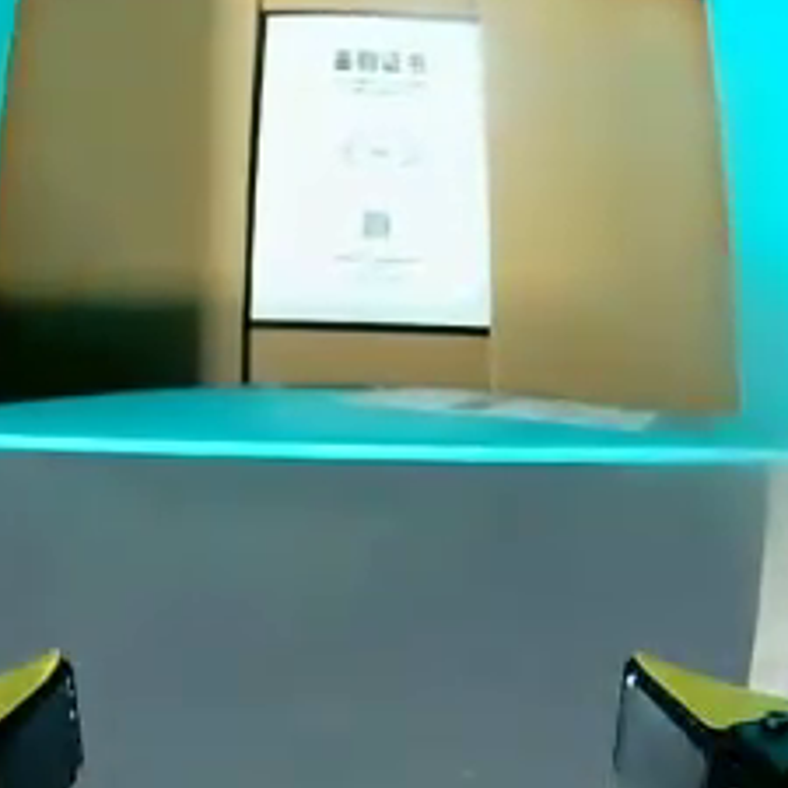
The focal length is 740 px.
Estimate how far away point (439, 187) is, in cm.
34.8
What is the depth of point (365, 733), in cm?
35.2
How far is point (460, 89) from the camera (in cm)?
34.7
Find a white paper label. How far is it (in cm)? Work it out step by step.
Pixel: (369, 215)
Edges: (258, 167), (485, 174)
Size in pixels = √((485 − 258)² + (174 − 167)²) = 227 px
Real size ≈ 11.2 cm
Distance from the camera = focal length × real size ÷ size in pixels = 740 × 11.2 ÷ 227 = 36.5 cm
